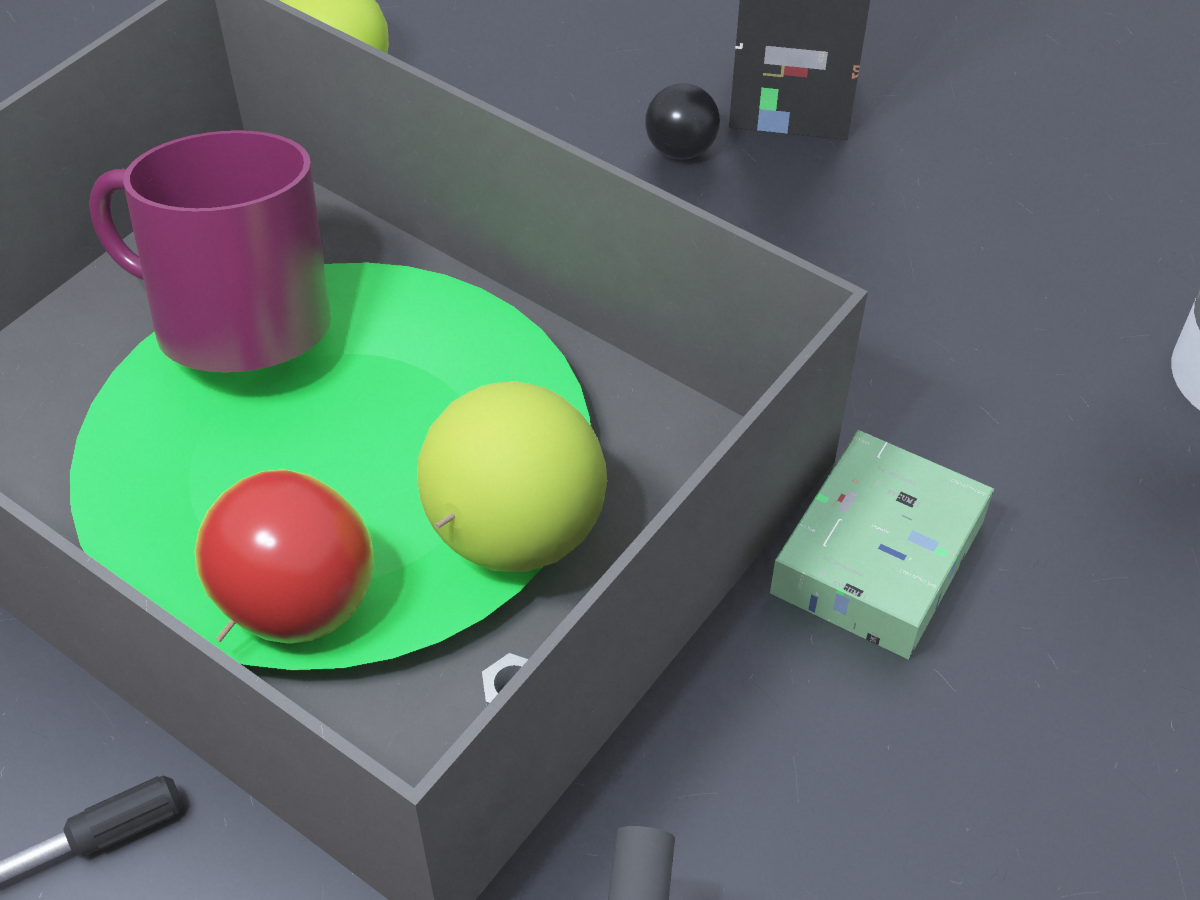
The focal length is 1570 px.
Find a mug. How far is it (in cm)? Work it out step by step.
Position in the image: (226, 256)
Edge pixels: (193, 135), (224, 371)
Size in pixels = sqrt((224 - 193)^2 + (371 - 135)^2) = 238 px
Real size: about 11.9 cm
Distance from the camera = focal length * real size / size in pixels = 1570 * 11.9 / 238 = 78.5 cm
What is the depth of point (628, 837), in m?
0.573
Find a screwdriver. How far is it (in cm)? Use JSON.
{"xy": [103, 825], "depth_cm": 63.5}
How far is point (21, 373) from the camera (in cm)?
80.5
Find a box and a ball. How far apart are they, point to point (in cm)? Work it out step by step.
Box: pixel (881, 543), depth: about 71.0 cm
Ball: pixel (682, 121), depth: about 88.1 cm
Gap in the image plane: about 24.0 cm
Depth gap = 88.1 - 71.0 = 17.1 cm
Total distance = sqrt(gap in the image plane^2 + depth gap^2) = sqrt(24.0^2 + 17.1^2) = 29.5 cm
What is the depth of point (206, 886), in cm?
63.7
